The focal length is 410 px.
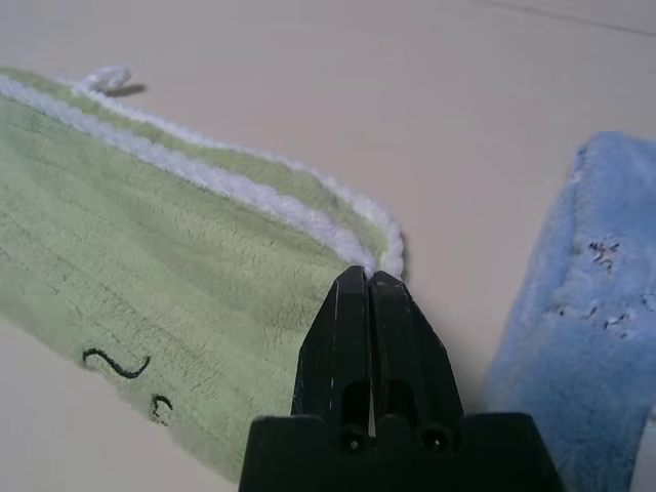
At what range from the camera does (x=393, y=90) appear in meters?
0.259

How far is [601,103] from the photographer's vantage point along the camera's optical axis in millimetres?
247

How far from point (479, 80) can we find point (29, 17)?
0.362 metres

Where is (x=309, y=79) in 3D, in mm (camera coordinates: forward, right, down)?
(268, -10, -116)

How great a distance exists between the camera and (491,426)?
0.213 ft

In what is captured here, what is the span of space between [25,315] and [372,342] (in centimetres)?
15.0

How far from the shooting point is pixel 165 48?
0.296 meters

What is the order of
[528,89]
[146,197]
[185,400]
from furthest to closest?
[528,89]
[146,197]
[185,400]

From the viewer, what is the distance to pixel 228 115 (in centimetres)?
24.8

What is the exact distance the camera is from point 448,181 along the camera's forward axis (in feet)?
0.695

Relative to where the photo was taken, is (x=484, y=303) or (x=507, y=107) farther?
(x=507, y=107)

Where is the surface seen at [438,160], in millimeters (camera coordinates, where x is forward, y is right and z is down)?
(221, 63, -51)

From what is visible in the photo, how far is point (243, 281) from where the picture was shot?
0.154 metres

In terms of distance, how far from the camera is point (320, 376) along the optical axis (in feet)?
0.277

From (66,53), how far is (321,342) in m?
0.323

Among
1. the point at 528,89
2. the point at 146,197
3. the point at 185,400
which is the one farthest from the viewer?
the point at 528,89

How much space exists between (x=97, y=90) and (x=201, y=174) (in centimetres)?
12.8

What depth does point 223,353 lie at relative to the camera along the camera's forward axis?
14.1 centimetres

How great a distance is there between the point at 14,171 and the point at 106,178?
54 millimetres

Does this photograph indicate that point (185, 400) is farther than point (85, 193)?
No

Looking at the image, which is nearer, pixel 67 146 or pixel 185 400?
pixel 185 400

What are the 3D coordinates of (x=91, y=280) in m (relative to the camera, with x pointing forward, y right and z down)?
(0.162, -0.094, 0.011)

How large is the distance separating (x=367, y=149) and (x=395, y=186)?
3.1 cm
